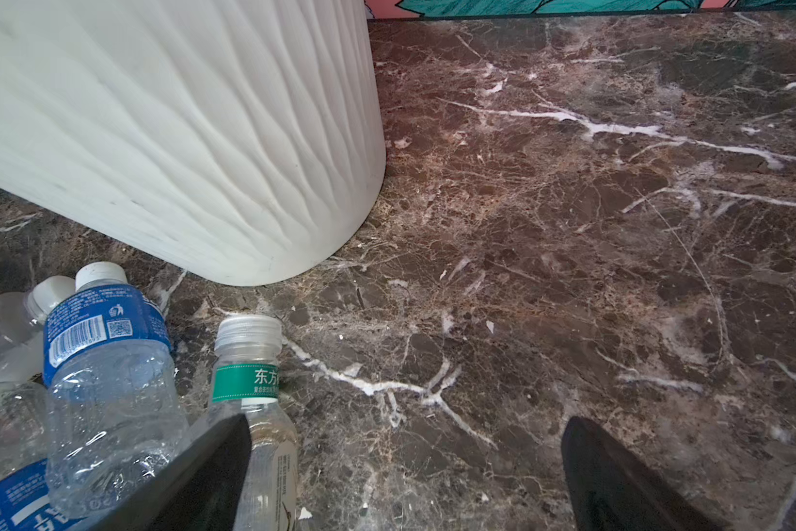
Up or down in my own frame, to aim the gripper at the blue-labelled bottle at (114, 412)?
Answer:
Down.
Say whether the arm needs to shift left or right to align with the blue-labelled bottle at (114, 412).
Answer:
Left.
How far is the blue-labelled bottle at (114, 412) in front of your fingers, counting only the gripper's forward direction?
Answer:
Approximately 6.4 cm.
